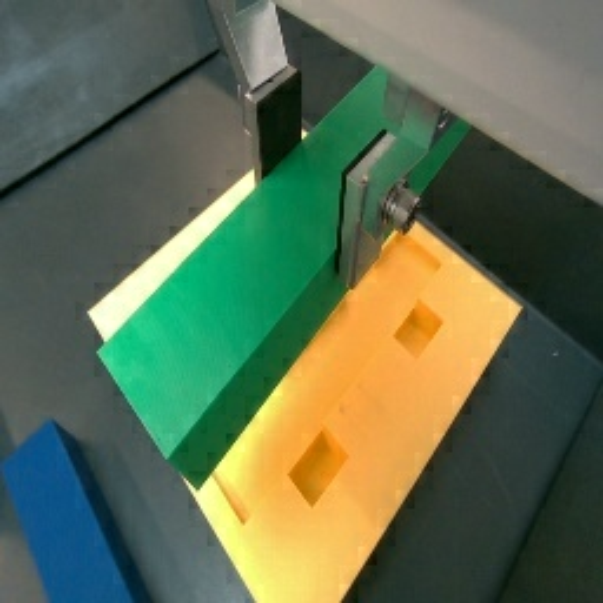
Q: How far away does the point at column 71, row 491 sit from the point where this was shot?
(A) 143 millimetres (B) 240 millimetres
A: B
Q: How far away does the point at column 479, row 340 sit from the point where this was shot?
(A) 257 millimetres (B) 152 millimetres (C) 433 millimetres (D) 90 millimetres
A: A
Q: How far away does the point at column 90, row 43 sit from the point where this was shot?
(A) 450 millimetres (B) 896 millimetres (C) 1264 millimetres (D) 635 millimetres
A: A
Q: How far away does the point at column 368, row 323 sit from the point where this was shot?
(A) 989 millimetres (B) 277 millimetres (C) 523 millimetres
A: B
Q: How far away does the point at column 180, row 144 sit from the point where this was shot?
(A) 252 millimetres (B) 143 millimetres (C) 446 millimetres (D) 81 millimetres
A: C
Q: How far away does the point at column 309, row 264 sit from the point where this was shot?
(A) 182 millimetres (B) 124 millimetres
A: B
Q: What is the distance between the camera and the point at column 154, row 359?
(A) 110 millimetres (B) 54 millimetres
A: A
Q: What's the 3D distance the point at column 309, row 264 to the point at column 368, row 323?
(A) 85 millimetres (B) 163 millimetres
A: B
